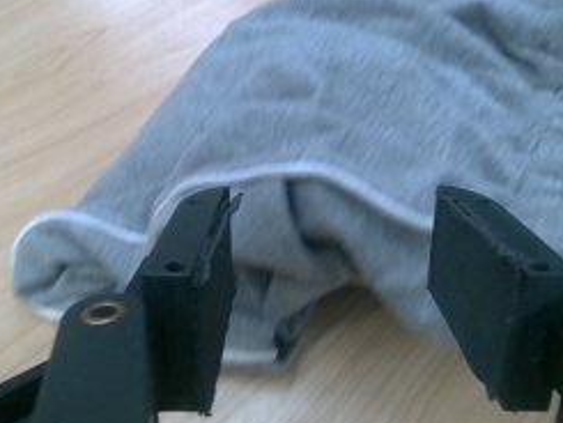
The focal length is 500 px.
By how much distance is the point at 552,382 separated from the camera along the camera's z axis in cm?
7.5

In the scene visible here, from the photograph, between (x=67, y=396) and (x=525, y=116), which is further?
(x=525, y=116)

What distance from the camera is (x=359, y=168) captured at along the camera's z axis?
0.165 m

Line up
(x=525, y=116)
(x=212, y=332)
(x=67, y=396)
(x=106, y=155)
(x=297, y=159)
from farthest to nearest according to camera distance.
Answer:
(x=106, y=155), (x=525, y=116), (x=297, y=159), (x=212, y=332), (x=67, y=396)

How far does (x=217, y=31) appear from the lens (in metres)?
0.287

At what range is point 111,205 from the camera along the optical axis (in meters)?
0.190

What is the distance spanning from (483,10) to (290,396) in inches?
7.28

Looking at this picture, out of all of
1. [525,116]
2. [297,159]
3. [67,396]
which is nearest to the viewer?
[67,396]

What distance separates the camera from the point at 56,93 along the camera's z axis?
266mm

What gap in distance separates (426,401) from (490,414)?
0.065 feet

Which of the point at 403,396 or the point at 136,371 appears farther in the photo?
the point at 403,396

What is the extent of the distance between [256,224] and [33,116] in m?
0.164

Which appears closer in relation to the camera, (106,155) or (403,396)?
(403,396)

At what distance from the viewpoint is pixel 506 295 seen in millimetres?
75

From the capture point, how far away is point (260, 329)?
0.172 meters

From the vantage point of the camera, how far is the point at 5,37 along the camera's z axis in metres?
0.300

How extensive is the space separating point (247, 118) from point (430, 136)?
0.067 metres

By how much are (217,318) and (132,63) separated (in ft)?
0.744

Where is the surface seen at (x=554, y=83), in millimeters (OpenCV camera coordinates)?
(122, -57, 220)

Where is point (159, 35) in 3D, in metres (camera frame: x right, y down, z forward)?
(-0.072, -0.104, 0.289)

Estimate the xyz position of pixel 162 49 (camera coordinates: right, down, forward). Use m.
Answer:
(-0.068, -0.093, 0.281)

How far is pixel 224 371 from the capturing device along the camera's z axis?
17.3 cm

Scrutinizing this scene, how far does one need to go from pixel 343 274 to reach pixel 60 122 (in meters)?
0.171
